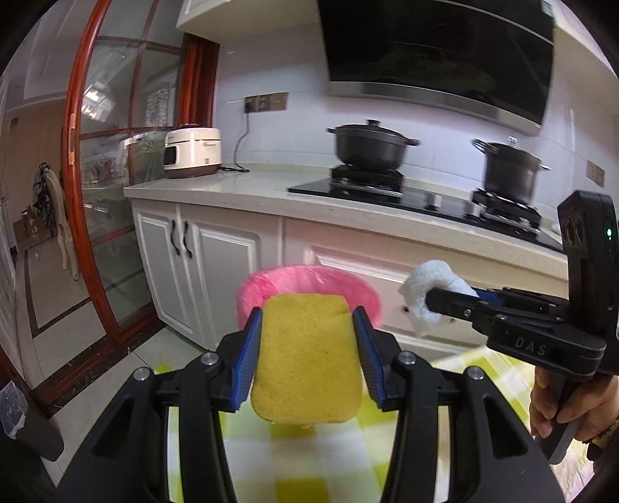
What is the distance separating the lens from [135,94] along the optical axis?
74.5 cm

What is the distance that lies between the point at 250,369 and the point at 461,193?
3.353 feet

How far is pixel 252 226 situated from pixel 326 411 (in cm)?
53.6

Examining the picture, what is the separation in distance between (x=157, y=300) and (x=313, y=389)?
3.858 ft

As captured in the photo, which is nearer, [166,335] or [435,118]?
[435,118]

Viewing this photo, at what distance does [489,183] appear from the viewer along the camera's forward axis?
1.753 ft

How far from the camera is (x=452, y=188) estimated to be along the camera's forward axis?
833 mm

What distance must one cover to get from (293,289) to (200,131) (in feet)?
2.749

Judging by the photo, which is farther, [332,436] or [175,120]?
[175,120]

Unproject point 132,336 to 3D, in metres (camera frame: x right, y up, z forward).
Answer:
(-0.977, -0.452, 1.002)

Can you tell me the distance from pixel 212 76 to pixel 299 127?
0.675 metres

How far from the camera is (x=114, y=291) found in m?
0.927

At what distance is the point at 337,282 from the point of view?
1.615ft

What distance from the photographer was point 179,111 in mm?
1016

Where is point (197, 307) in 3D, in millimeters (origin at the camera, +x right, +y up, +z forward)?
(-426, -200, 834)

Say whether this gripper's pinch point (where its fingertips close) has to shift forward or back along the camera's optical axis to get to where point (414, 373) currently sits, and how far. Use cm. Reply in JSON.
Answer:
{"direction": "back", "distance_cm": 6.3}

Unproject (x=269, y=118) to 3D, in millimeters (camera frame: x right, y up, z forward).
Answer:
(-194, 674, 1032)

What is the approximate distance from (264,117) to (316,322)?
3.903ft

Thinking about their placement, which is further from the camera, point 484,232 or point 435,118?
point 435,118

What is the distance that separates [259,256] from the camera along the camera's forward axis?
0.615m

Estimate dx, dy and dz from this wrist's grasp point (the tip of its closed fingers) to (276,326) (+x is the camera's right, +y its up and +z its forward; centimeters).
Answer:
(-1.6, -0.1, -1.6)

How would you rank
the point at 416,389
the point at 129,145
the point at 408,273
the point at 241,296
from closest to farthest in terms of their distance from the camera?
the point at 416,389
the point at 241,296
the point at 408,273
the point at 129,145

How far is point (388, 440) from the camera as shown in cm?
22.2

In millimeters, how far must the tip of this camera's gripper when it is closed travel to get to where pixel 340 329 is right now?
24

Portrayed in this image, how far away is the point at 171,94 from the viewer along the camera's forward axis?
94.9 centimetres

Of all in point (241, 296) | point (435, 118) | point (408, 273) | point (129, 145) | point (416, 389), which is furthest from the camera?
point (129, 145)

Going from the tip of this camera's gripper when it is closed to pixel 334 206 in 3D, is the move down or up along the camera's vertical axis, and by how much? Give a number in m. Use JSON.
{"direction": "up", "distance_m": 0.129}
